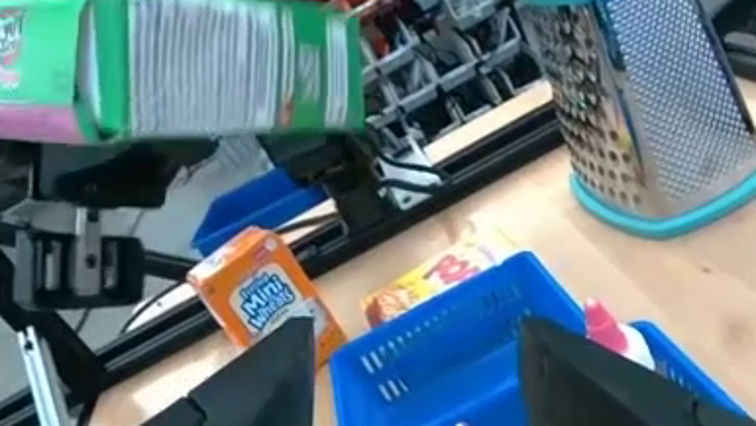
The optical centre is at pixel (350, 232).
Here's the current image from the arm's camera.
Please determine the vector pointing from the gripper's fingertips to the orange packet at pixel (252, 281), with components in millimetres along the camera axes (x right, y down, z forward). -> [-89, 20, 386]
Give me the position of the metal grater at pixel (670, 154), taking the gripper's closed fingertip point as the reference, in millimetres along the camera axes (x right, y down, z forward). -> [205, -72, 317]
